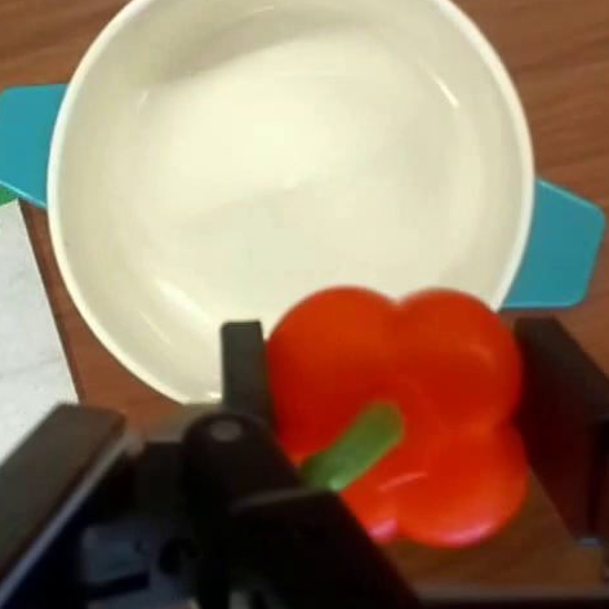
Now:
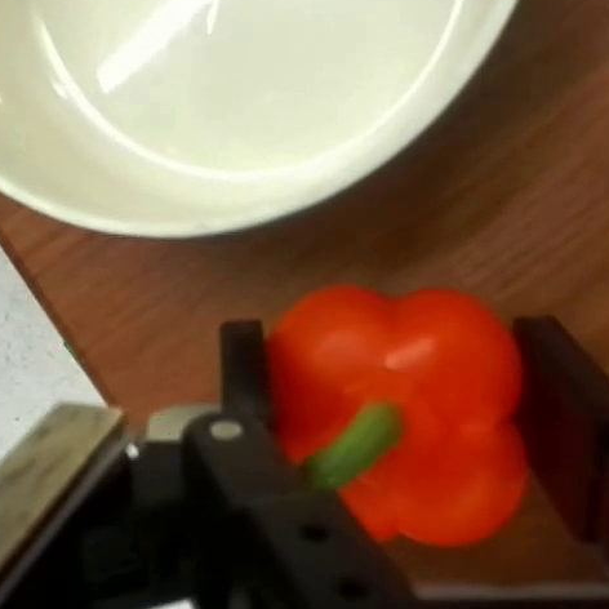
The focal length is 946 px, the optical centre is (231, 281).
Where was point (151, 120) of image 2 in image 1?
[188, 258]
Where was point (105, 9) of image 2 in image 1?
[182, 169]
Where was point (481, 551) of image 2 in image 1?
hidden
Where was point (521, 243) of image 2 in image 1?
hidden
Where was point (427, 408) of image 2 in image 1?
moved
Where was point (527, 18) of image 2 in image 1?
hidden
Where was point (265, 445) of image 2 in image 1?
on the gripper
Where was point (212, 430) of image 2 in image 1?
on the gripper
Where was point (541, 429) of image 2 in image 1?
on the gripper
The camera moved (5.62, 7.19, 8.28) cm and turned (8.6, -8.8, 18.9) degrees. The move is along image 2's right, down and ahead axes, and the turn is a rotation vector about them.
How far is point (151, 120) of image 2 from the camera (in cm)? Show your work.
Same point in image 1: (188, 258)
Lens distortion: small
With the camera's turn undone = (188, 258) rotated by (-8.6, 8.8, -18.9) degrees = (350, 390)
Disparity in y = 390 - 120 = 270 px
Pixels from centre = 390 - 281 = 109 px
Depth = (focal length * move down - pixels from centre * move ahead) / disparity = (946 * 7.19 - 109 * 8.28) / 270 = (6801.74 - 902.52) / 270 = 5899.22 / 270 = 21.8 cm
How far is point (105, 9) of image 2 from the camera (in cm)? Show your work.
Same point in image 1: (182, 169)
Lens distortion: small
With the camera's turn undone = (182, 169) rotated by (-8.6, 8.8, -18.9) degrees = (315, 307)
Disparity in y = 307 - 9 = 298 px
Pixels from centre = 307 - 281 = 26 px
Depth = (focal length * move down - pixels from centre * move ahead) / disparity = (946 * 7.19 - 26 * 8.28) / 298 = (6801.74 - 215.28) / 298 = 6586.46 / 298 = 22.1 cm
